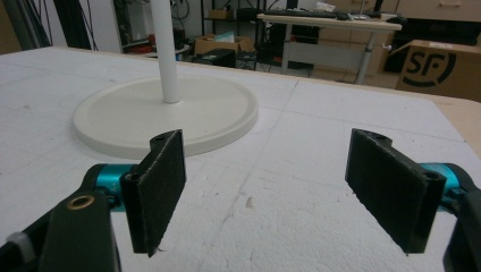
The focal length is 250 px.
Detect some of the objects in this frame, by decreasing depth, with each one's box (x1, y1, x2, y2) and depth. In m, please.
brown cardboard box: [209, 10, 234, 19], 2.930 m
white desk: [127, 44, 191, 61], 2.868 m
black metal shelf: [201, 0, 267, 49], 2.788 m
brown cardboard box: [195, 34, 255, 56], 2.488 m
white desk: [258, 14, 402, 84], 1.825 m
black keyboard: [264, 9, 337, 18], 1.555 m
brown cardboard box: [396, 40, 481, 102], 1.327 m
white round stand: [74, 76, 258, 159], 0.258 m
white desk: [0, 48, 481, 272], 0.183 m

